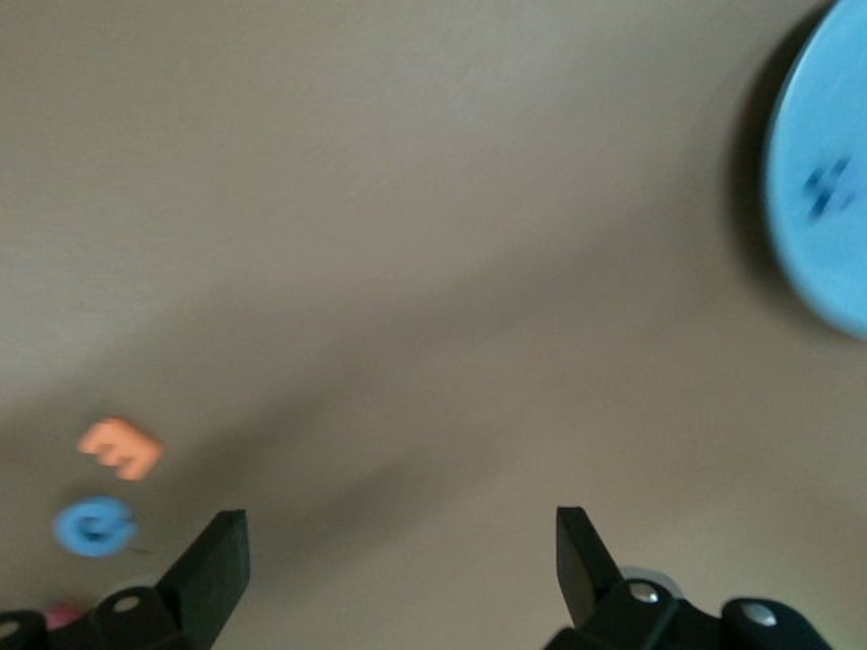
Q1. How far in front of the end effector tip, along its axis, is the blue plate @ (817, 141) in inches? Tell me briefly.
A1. Looks like 5.0 inches.

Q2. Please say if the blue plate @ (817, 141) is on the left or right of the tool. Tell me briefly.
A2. Right for the blue plate @ (817, 141).

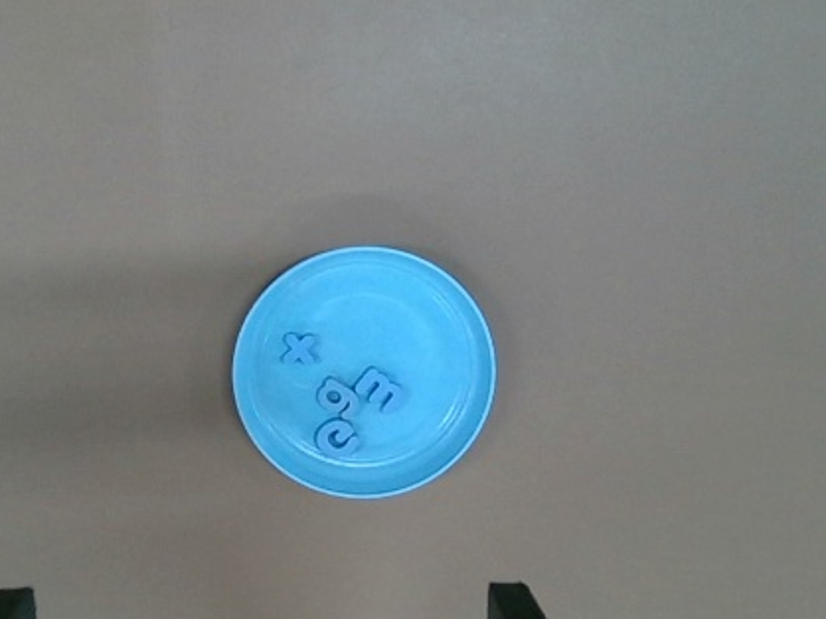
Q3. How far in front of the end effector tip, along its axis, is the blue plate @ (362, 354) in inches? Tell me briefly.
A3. Looks like 16.9 inches.

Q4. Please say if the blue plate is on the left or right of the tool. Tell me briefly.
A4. Right for the blue plate.

